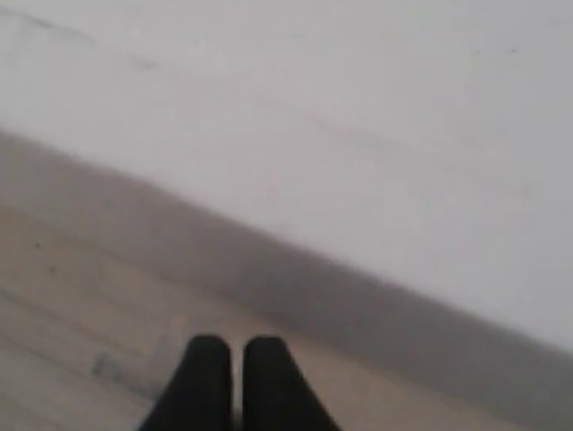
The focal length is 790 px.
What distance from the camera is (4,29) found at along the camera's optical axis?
0.356 ft

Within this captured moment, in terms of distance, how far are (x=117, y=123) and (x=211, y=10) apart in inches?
1.23

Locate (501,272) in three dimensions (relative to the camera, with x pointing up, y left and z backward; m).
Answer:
(-0.006, -0.023, -0.087)

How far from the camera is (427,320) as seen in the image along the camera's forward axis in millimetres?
88

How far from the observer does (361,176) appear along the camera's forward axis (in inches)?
3.70

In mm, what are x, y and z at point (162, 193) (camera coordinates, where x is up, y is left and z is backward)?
(3, 15, -92)

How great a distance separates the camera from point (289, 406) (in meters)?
0.094

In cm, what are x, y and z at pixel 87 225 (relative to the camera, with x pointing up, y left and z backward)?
(-0.1, 2.6, -10.3)

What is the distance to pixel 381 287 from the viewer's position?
87mm

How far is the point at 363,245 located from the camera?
0.289 ft

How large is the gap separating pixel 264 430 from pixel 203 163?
0.032 m

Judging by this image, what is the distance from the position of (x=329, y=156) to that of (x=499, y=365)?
3.0 centimetres

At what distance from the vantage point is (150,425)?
89 mm

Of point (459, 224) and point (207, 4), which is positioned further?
point (207, 4)

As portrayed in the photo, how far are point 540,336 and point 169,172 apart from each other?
0.044 meters

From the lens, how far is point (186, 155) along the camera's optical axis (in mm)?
95

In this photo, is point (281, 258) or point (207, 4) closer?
point (281, 258)

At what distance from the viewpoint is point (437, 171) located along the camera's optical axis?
0.095 metres

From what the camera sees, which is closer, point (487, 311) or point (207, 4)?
point (487, 311)
